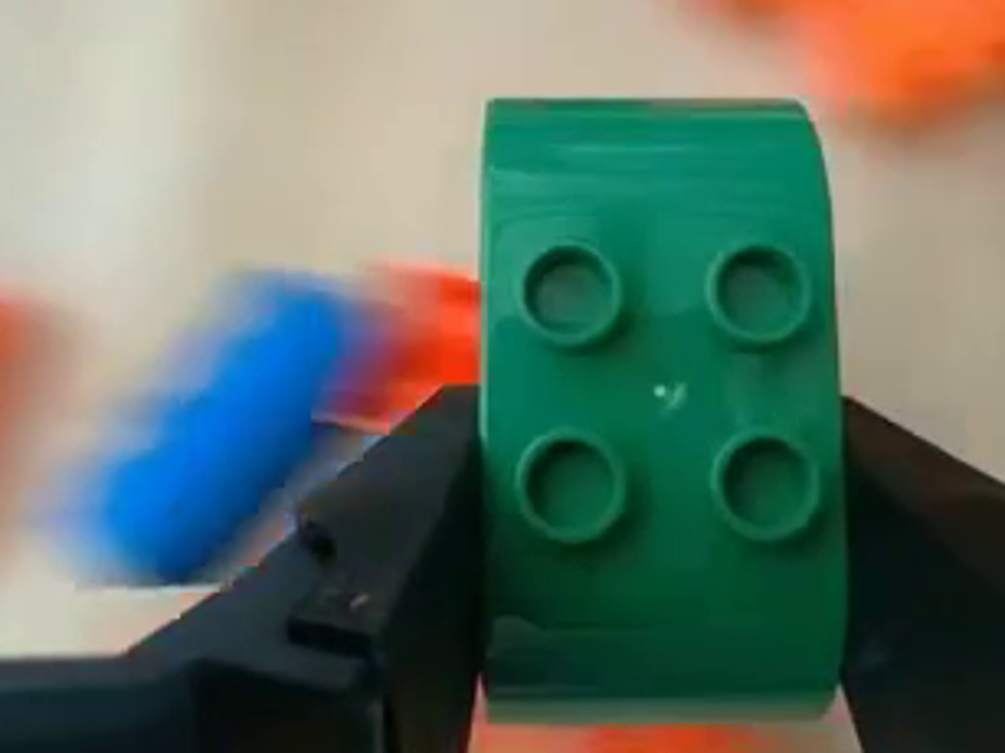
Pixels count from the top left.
The estimated width of the green block is 0.03 meters.
The distance from the camera to the green block is 0.09 meters.
The true length of the green block, not its pixel size, is 0.06 meters.
